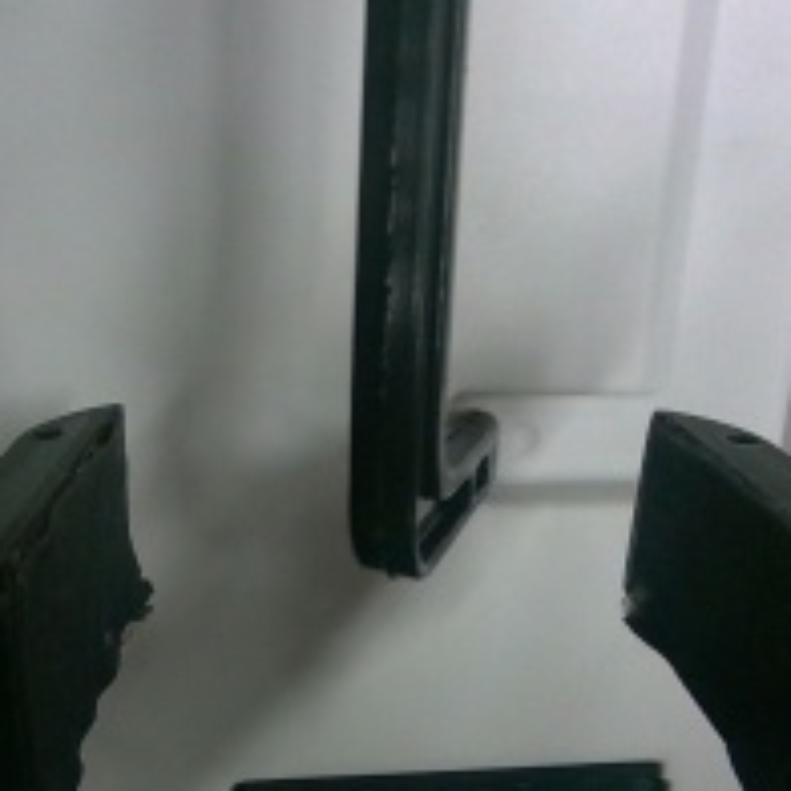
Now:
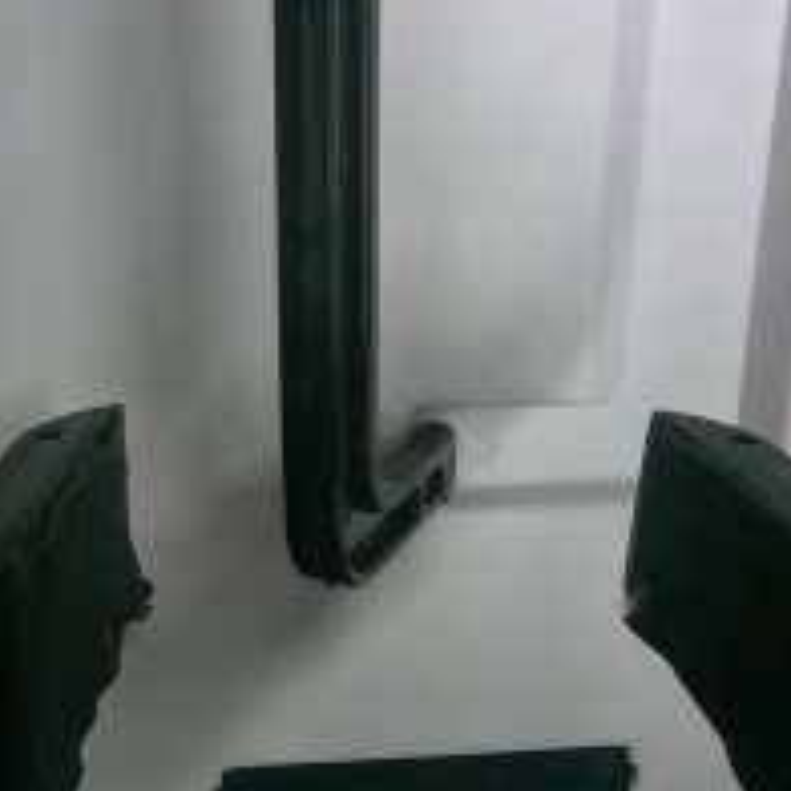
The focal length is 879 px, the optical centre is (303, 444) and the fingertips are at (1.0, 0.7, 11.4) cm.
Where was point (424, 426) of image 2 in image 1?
[466, 413]
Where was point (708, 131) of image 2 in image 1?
[772, 108]
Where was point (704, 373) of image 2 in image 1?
[755, 364]
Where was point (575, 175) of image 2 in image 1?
[637, 148]
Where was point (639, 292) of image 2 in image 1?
[693, 278]
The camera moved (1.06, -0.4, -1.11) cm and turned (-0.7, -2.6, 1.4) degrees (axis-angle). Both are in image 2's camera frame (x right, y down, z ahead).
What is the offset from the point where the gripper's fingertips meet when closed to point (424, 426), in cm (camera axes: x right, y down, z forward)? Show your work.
Match in image 1: (466, 413)
Lens distortion: small
Corrected for the turn = (466, 413) rotated by (0.7, 2.6, -1.4) degrees = (507, 397)
Parallax in x = 507 - 424 = 83 px
Pixels from centre = 507 - 303 = 204 px
Depth = (focal length × move right - pixels from centre × move ahead) / parallax = (879 × 1.06 - 204 × (-1.11)) / 83 = (931.74 - (-226.44)) / 83 = 1158.18 / 83 = 14.0 cm
Right of the camera = (x - centre x) × depth / focal length = (424 - 303) × 14.0 / 879 = 1.9 cm
Down from the camera = (y - centre y) × depth / focal length = (426 - 444) × 14.0 / 879 = -0.3 cm
From the fingertips = (right, down, depth) - fingertips = (1.9, -0.3, 14.0) - (1.0, 0.7, 11.4) = (0.9, -1.0, 2.6) cm
Between the fingers? no
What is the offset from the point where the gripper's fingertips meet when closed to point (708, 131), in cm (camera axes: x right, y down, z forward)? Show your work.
Match in image 1: (772, 108)
Lens distortion: small
Corrected for the turn = (772, 108) rotated by (0.7, 2.6, -1.4) degrees = (818, 75)
Parallax in x = 818 - 708 = 110 px
Pixels from centre = 818 - 303 = 515 px
Depth = (focal length × move right - pixels from centre × move ahead) / parallax = (879 × 1.06 - 515 × (-1.11)) / 110 = (931.74 - (-571.65)) / 110 = 1503.39 / 110 = 13.7 cm
Right of the camera = (x - centre x) × depth / focal length = (708 - 303) × 13.7 / 879 = 6.3 cm
Down from the camera = (y - centre y) × depth / focal length = (131 - 444) × 13.7 / 879 = -4.9 cm
From the fingertips = (right, down, depth) - fingertips = (6.3, -4.9, 13.7) - (1.0, 0.7, 11.4) = (5.3, -5.6, 2.3) cm
Between the fingers? no
